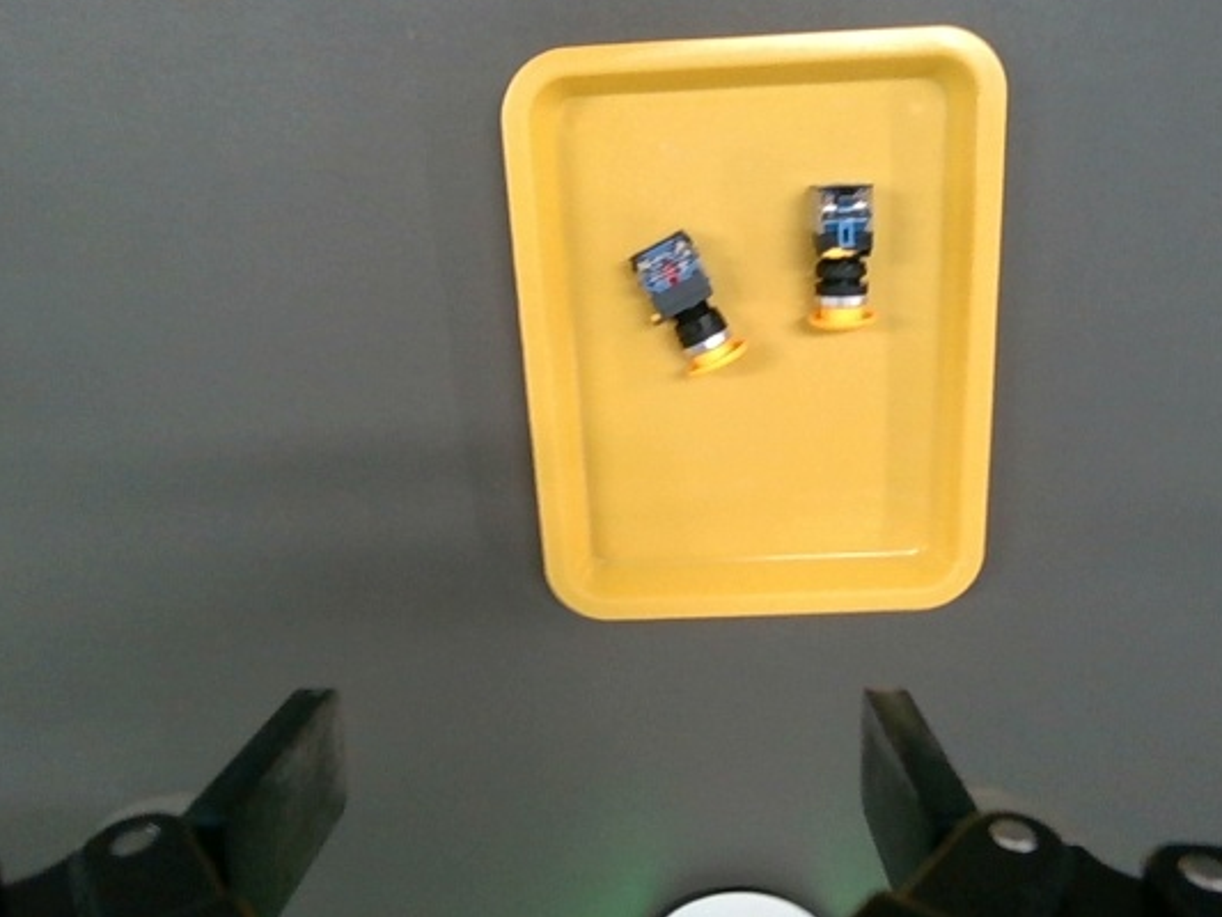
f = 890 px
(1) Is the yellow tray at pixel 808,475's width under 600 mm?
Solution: yes
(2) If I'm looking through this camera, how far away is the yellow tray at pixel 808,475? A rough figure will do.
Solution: 0.55 m
